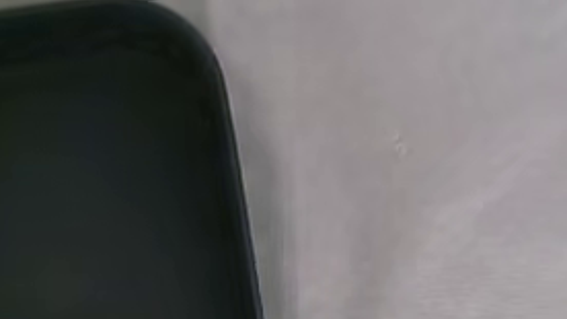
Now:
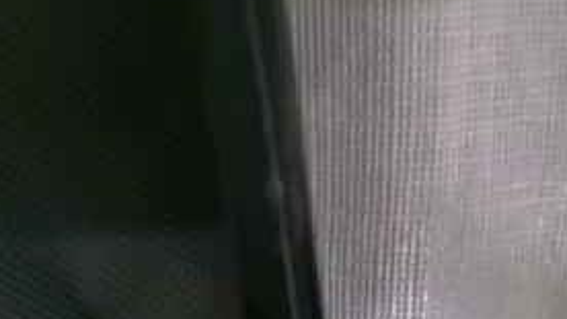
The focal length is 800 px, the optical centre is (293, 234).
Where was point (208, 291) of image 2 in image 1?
[210, 256]
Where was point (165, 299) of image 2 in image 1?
[193, 260]
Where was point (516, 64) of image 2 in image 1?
[322, 166]
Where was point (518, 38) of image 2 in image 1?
[321, 156]
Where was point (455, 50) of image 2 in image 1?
[299, 161]
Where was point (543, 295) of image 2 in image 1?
[345, 258]
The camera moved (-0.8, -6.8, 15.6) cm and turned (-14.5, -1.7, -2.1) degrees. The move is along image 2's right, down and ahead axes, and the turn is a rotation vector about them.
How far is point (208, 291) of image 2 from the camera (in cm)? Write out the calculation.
Match in image 1: (210, 256)
Lens distortion: small
Without the rotation = (210, 256) rotated by (14.5, 1.7, 2.1) degrees = (235, 48)
Disparity in y = 48 - 291 = -243 px
Pixels from centre = 48 - 234 = -186 px
Depth = (focal length · move down - pixels from centre · move ahead) / disparity = (800 · (-6.8) - (-186) · 15.6) / (-243) = (-5440 - (-2901.6)) / (-243) = -2538.4 / (-243) = 10.4 cm
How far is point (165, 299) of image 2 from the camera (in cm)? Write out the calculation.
Match in image 1: (193, 260)
Lens distortion: small
Without the rotation = (193, 260) rotated by (14.5, 1.7, 2.1) degrees = (218, 52)
Disparity in y = 52 - 299 = -247 px
Pixels from centre = 52 - 234 = -182 px
Depth = (focal length · move down - pixels from centre · move ahead) / disparity = (800 · (-6.8) - (-182) · 15.6) / (-247) = (-5440 - (-2839.2)) / (-247) = -2600.8 / (-247) = 10.5 cm
